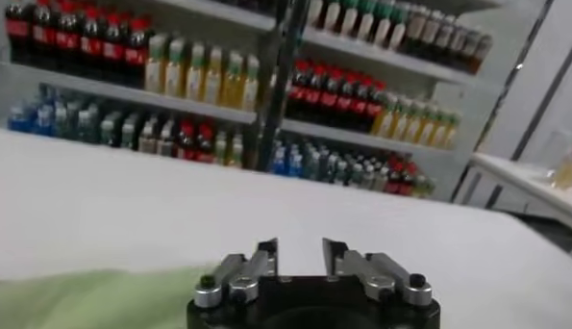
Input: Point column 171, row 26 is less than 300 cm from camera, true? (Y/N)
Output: Y.
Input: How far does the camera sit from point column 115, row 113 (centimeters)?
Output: 130.7 cm.
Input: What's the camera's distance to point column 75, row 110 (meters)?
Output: 1.208 m.
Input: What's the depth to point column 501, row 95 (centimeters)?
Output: 136.4 cm.
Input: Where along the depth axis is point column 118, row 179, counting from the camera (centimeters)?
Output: 46.2 cm.
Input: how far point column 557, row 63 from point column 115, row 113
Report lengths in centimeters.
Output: 279.4 cm.
